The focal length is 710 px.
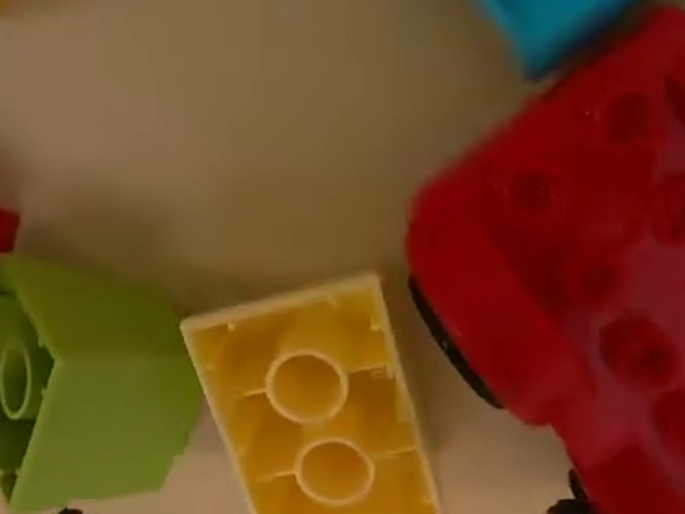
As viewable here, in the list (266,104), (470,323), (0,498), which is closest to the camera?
(470,323)

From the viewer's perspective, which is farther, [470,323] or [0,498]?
[0,498]

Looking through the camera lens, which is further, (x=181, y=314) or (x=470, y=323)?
(x=181, y=314)

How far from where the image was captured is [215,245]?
133 millimetres

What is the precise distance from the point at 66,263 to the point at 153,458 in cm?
4.1

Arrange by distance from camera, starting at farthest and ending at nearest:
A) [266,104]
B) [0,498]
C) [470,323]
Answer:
1. [0,498]
2. [266,104]
3. [470,323]

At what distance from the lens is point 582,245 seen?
0.105 m

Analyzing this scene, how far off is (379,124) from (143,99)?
42 millimetres

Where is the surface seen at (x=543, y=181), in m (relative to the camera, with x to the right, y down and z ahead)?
(0.029, -0.011, 0.105)

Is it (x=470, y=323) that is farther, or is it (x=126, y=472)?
(x=126, y=472)

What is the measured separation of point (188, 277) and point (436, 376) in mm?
51

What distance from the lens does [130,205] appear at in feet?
0.432

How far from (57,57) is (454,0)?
6.9 cm

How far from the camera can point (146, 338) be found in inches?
4.80

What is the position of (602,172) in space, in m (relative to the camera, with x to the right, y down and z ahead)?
(0.037, -0.012, 0.103)

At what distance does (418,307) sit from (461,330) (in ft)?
0.060

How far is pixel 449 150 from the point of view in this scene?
0.125 m

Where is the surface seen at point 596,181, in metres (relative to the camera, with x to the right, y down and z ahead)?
(0.036, -0.011, 0.103)

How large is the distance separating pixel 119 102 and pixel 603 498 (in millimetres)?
107

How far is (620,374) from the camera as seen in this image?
4.26 inches

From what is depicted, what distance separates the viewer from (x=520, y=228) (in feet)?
0.348

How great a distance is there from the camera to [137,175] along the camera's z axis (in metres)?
0.130

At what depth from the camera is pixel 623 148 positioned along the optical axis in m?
0.102
